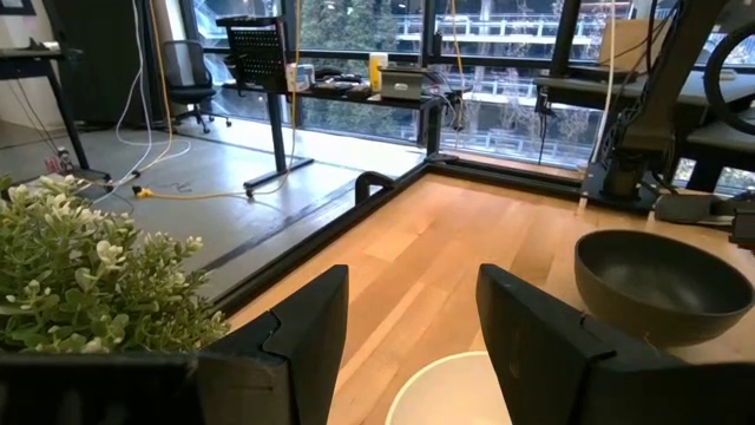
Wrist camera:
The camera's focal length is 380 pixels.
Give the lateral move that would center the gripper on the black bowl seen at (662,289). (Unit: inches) Right: 11.9in.
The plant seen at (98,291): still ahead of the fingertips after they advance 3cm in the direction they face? Yes.
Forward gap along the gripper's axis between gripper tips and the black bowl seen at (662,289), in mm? 272mm.
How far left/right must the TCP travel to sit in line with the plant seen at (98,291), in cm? Left: 14.3cm.
